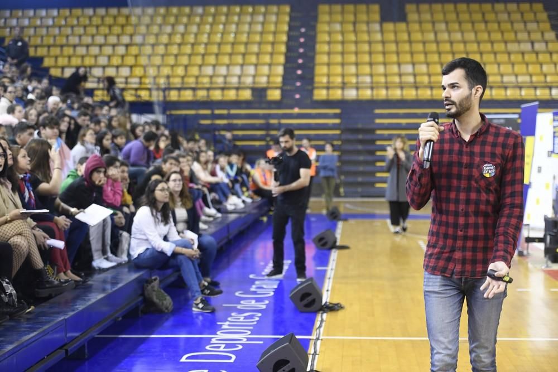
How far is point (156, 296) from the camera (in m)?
6.12
